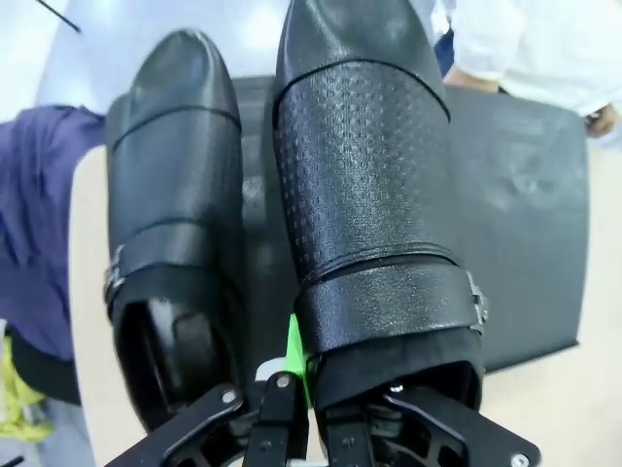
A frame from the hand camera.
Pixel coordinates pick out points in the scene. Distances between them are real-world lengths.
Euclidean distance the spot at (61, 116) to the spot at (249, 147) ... 0.468 m
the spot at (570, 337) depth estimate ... 0.298 m
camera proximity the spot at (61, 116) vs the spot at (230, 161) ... the spot at (230, 161)
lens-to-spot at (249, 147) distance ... 0.234 m
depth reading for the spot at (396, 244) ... 0.103 m
